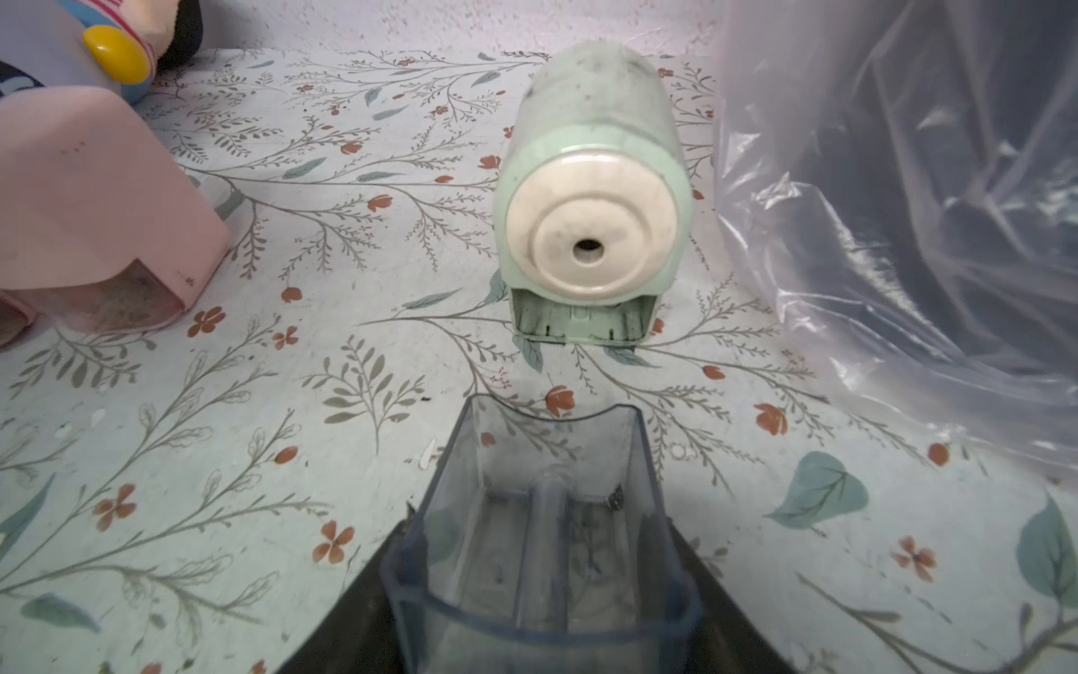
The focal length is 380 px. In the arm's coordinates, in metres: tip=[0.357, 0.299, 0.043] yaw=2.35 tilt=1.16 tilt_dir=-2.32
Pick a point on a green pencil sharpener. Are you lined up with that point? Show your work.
Green pencil sharpener: pixel (593, 195)
Where the gripper would land if lowered straight down: (545, 568)
Error right in the picture ≈ 0.018 m
Error up in the picture ≈ 0.062 m
Picture right, in the arm's axes = (cos(yaw), sin(yaw)) = (cos(2.35), sin(2.35)) = (-0.703, 0.711)
Picture up, in the arm's axes = (-sin(yaw), cos(yaw)) = (-0.711, -0.703)
Move = error right × picture right + error up × picture up = 0.018 × (-0.703, 0.711) + 0.062 × (-0.711, -0.703) = (-0.057, -0.031) m
Goal = tip + move = (0.357, 0.299) + (-0.057, -0.031) = (0.300, 0.268) m
Length of the move = √((-0.057)² + (-0.031)²) = 0.065 m
Lined up (within 0.02 m)? 0.065 ≥ 0.02, so no
